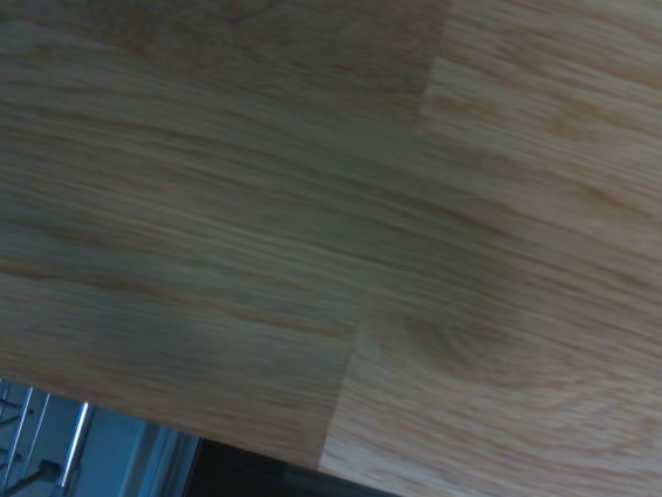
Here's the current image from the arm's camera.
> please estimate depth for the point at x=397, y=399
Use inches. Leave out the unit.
9
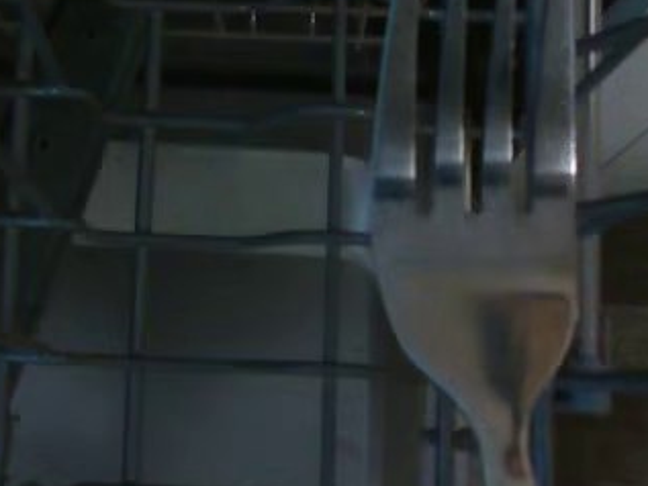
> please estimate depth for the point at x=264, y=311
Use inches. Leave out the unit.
27
